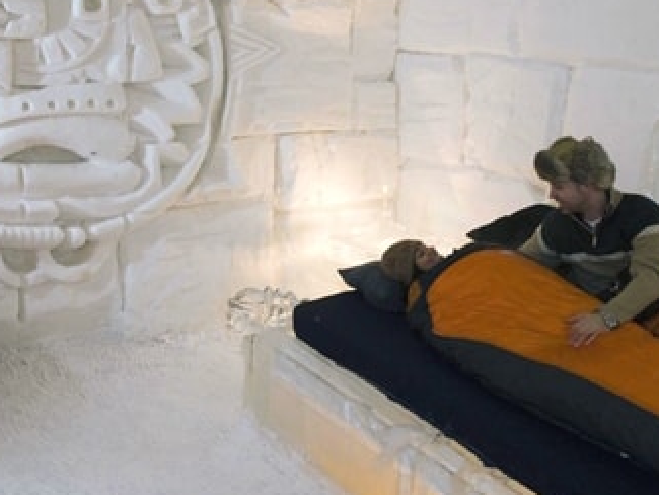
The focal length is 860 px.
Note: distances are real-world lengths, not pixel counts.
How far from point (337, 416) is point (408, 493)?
33 centimetres

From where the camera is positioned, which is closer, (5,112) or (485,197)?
(5,112)

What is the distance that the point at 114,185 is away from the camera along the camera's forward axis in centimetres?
332

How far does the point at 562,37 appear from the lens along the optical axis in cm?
348

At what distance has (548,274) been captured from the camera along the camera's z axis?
2517 mm

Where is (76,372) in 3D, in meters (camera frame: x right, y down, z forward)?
(-0.99, 0.48, 3.26)

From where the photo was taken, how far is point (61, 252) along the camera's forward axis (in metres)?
3.40

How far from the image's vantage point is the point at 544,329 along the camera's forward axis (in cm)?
234

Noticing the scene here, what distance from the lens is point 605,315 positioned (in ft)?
7.45

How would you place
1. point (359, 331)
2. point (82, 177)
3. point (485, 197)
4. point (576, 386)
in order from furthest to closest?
point (485, 197) → point (82, 177) → point (359, 331) → point (576, 386)

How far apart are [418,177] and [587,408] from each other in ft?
7.27

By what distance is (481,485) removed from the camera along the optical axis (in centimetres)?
211

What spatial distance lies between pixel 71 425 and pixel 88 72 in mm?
1318

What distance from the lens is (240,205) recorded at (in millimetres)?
3793

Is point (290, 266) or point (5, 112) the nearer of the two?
point (5, 112)

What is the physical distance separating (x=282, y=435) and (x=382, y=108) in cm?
187

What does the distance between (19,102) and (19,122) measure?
3.0 inches

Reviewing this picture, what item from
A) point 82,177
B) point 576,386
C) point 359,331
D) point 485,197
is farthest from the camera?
point 485,197

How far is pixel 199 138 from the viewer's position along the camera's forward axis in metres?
3.52

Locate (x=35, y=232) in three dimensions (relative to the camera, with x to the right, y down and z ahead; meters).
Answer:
(-1.13, -0.06, 3.19)

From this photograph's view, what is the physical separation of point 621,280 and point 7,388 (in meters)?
2.15

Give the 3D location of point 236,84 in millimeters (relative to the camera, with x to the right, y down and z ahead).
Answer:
(-396, -685, 3560)

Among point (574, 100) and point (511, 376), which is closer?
point (511, 376)
